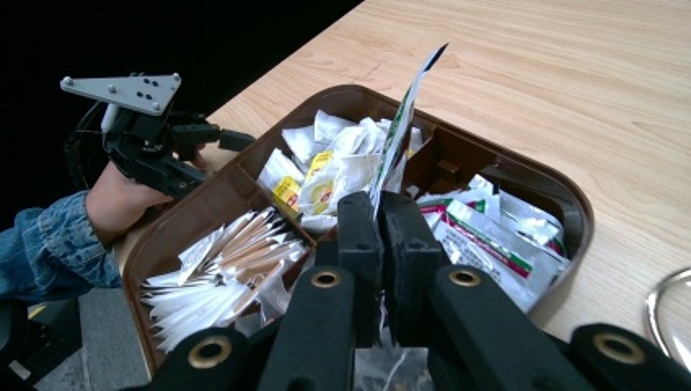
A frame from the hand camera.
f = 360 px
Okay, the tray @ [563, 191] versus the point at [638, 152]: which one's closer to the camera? The tray @ [563, 191]
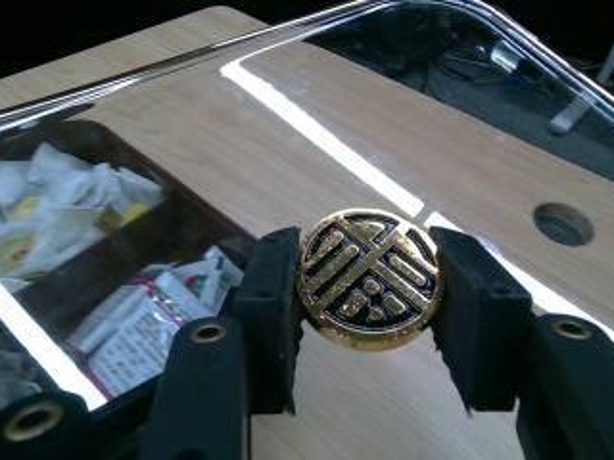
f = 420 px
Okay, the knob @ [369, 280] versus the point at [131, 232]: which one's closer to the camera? The knob @ [369, 280]
